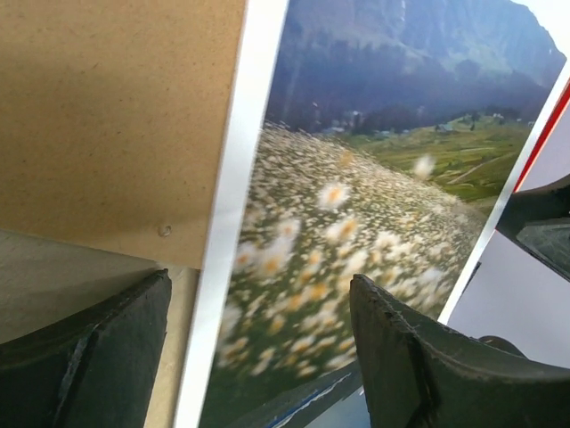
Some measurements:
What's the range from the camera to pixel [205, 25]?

It's roughly 11.1cm from the lens.

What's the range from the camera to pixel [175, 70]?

It's roughly 11.2cm from the lens.

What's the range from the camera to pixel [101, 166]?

It's roughly 11.1cm from the lens.

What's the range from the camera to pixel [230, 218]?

It's roughly 15.7cm from the lens.

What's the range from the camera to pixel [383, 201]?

It's roughly 23.1cm from the lens.

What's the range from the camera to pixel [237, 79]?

It's roughly 12.8cm from the lens.

